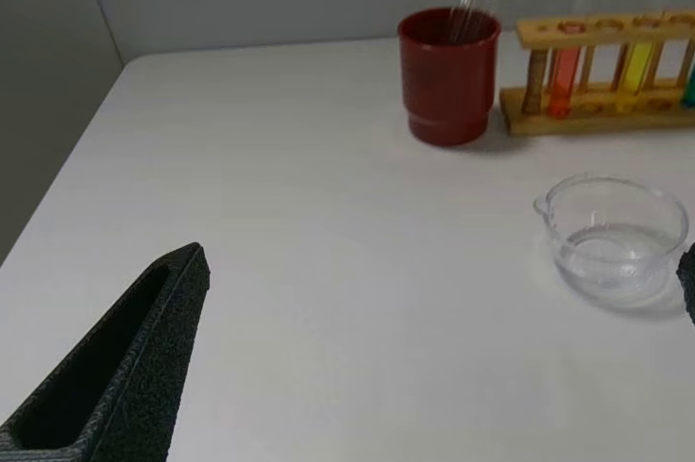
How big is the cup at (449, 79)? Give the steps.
Real size: about 11.5 cm
Edge pixels: (449, 8), (449, 145)
Size in the image = 145 - 8 = 137 px
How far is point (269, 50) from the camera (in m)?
0.666
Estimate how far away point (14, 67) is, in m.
0.710
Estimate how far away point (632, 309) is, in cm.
37.3
